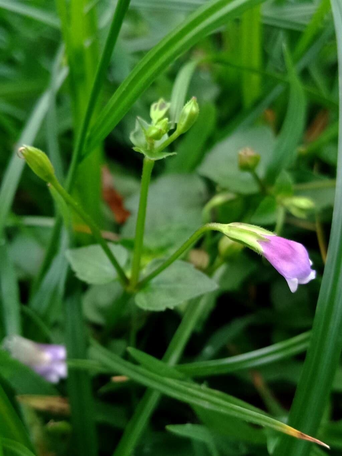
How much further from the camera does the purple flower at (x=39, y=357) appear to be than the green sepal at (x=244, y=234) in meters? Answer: ~0.025 m
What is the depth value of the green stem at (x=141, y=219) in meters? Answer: ~0.100 m
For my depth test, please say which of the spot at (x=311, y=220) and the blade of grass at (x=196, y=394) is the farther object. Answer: the spot at (x=311, y=220)
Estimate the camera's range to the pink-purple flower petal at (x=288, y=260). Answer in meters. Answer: ~0.088 m
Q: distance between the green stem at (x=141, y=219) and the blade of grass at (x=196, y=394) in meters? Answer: ~0.028 m
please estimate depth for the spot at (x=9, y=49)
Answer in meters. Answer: ~0.156 m
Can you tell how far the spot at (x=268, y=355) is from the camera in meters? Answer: ~0.111 m
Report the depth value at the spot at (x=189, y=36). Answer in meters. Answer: ~0.102 m
